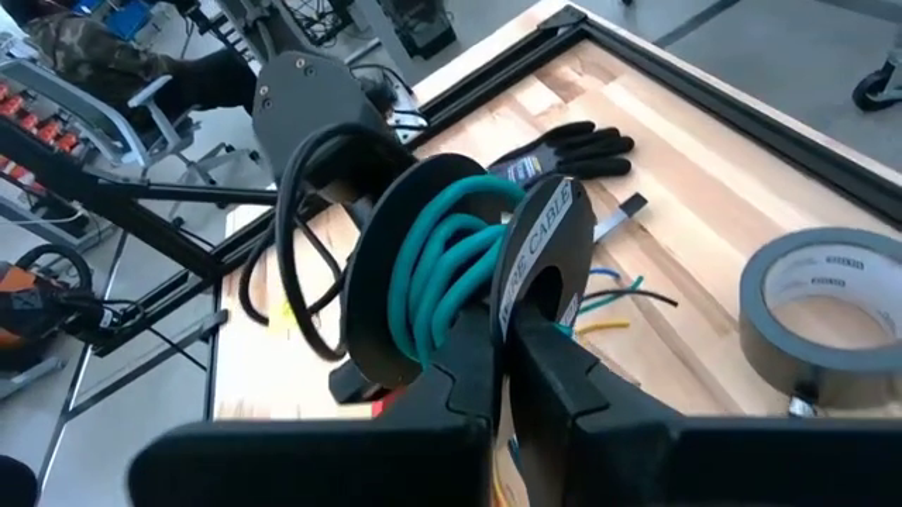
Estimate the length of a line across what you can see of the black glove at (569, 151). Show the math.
Physical span ≈ 18.0 cm
Endpoints: (494, 162), (635, 143)
Span in pixels = sqrt((635 - 494)^2 + (162 - 143)^2) = 142 px
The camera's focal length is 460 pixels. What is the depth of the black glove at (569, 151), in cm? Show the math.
Depth = focal length * physical span / span in pixels = 460 * 18.0 / 142 = 58.3 cm
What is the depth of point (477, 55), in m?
0.84
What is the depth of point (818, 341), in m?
0.34
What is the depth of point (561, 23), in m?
0.74
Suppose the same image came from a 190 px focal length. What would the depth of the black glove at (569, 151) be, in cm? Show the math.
Depth = focal length * physical span / span in pixels = 190 * 18.0 / 142 = 24.1 cm
